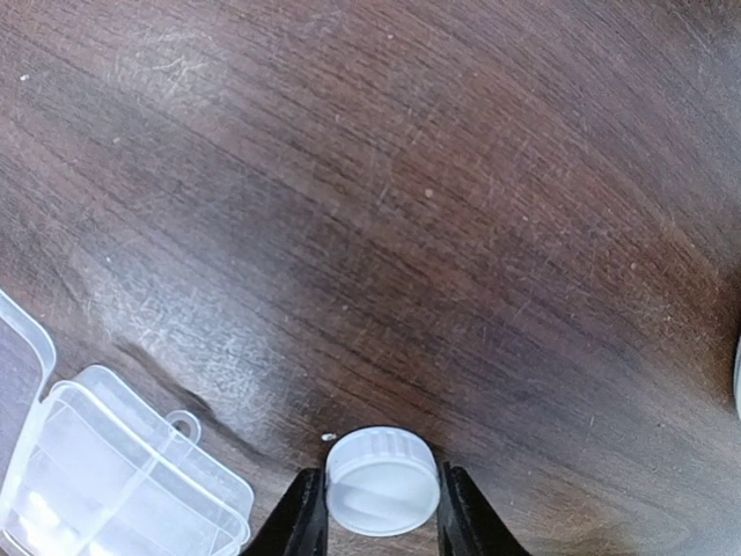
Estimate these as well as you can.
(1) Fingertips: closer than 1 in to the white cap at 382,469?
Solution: Yes.
